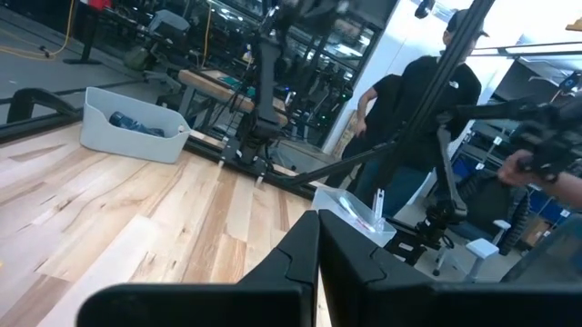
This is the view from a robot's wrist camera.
Measured point to point, the surface at column 492, row 49 and the surface at column 116, row 44 are 526 cm apart.
The depth of the surface at column 87, row 42 is 426 cm.
In camera coordinates, the surface at column 485, row 61 has a depth of 377 cm.
The actual distance between the surface at column 490, row 52 and the surface at column 458, row 274 is close to 272 cm.
In this image, the depth of the surface at column 490, row 52 is roughly 360 cm.
Looking through the camera, the surface at column 116, row 44 is about 449 cm away.
As for the surface at column 136, row 308 and the surface at column 492, row 49, the farther away is the surface at column 492, row 49.
As far as I can tell, the surface at column 458, row 274 is 279 cm from the camera.
